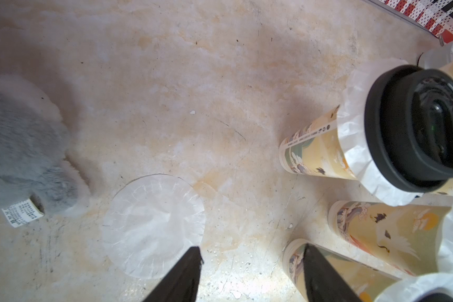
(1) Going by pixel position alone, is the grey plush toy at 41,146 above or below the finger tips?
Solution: Above
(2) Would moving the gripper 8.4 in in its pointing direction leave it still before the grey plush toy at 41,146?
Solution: No
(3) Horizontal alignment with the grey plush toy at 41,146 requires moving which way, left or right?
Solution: left
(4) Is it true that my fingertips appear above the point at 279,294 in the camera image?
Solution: Yes
